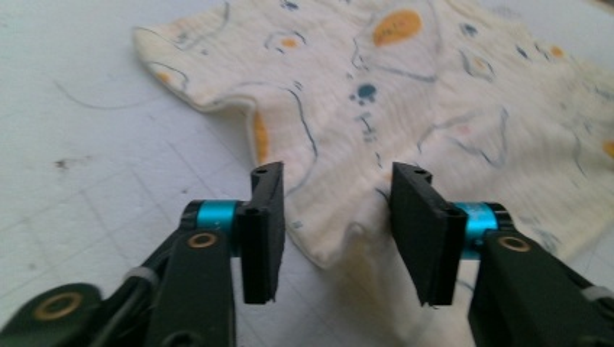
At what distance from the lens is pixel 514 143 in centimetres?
17.4

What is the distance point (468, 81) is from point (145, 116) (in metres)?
0.201

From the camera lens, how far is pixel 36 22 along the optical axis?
18.3 cm

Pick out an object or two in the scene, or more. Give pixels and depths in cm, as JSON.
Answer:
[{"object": "cloth", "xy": [406, 101], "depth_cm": 17.6}]

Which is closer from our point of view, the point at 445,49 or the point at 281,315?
the point at 281,315

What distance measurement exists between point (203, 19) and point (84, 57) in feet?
0.251

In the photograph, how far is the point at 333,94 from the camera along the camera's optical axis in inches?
7.18

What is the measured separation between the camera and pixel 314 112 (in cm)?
16.8

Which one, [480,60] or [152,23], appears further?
[480,60]

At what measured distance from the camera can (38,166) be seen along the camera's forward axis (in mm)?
131

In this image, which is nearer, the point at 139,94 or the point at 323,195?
the point at 323,195

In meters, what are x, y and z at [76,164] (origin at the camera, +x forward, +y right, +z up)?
(0.134, -0.100, 0.004)

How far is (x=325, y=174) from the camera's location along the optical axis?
0.135 metres

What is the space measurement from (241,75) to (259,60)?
0.020m

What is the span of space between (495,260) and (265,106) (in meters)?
0.114

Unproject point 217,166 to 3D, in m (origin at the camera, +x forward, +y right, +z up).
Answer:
(0.145, -0.041, 0.003)

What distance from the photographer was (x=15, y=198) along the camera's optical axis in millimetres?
121

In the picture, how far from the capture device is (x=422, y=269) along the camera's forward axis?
80 millimetres
